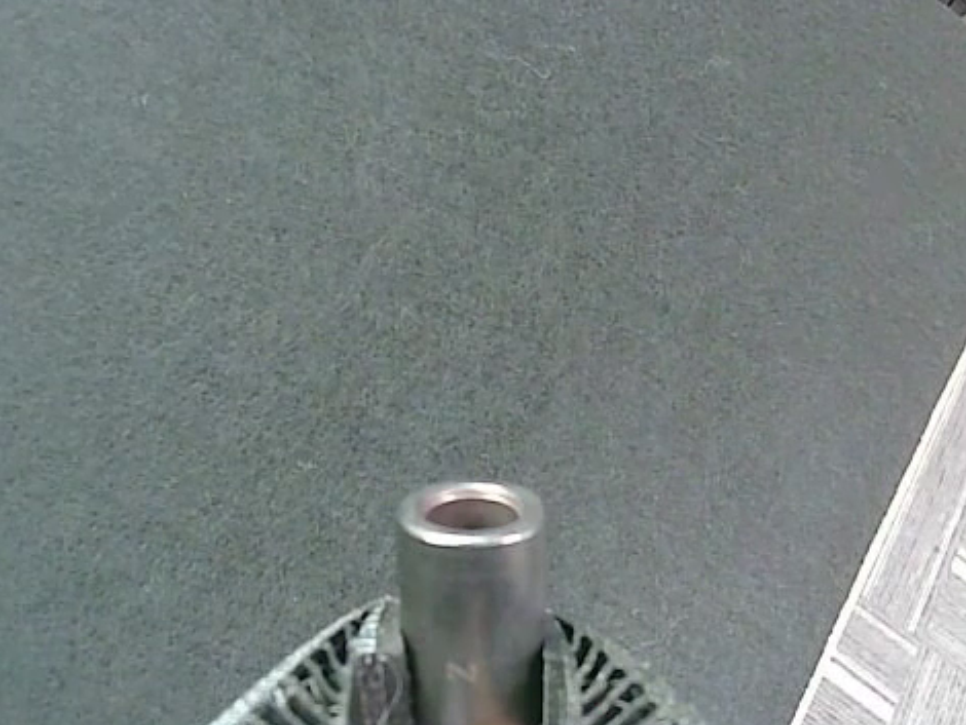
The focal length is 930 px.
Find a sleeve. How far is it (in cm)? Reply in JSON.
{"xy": [469, 547], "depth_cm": 11.1}
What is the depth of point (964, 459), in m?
1.082
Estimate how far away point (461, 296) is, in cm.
25.3
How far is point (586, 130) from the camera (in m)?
0.292
